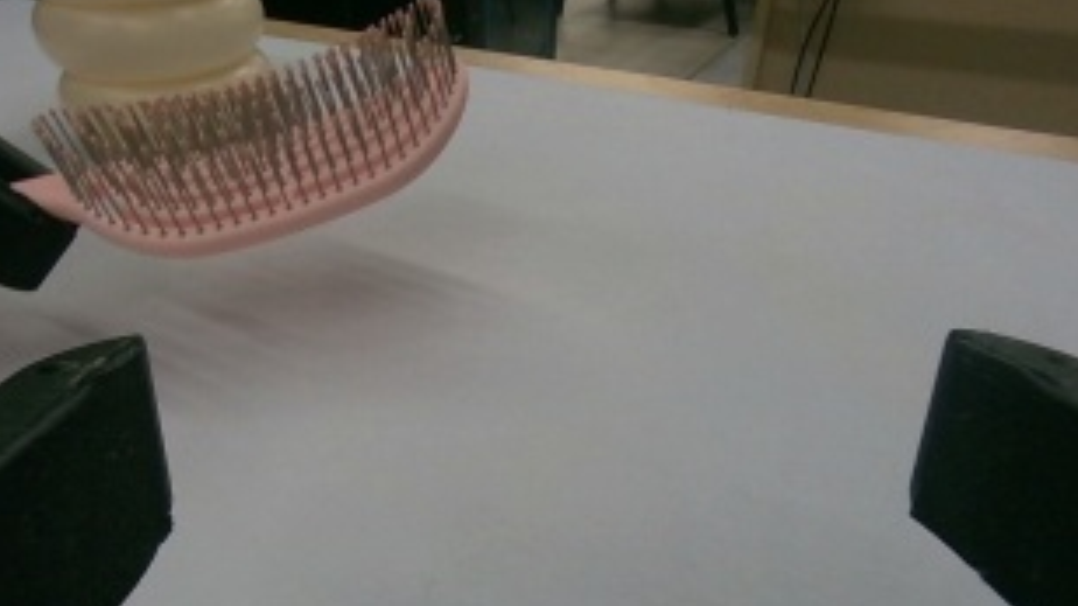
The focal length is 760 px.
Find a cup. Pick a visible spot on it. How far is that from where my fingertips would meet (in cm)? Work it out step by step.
Where the fingertips would meet: pixel (545, 418), depth ≈ 11.2 cm
Cup: pixel (148, 22), depth ≈ 32.5 cm
Forward = object depth - fingertip depth = 32.5 - 11.2 = 21.3 cm
Right of the fingertips ≈ -15.3 cm
Down from the fingertips ≈ -15.7 cm
Total distance = √(forward² + right² + down²) = √(21.3² + (-15.3)² + (-15.7)²) = 30.6 cm
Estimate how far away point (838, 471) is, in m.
0.193
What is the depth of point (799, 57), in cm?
140.4
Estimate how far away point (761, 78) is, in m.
1.471
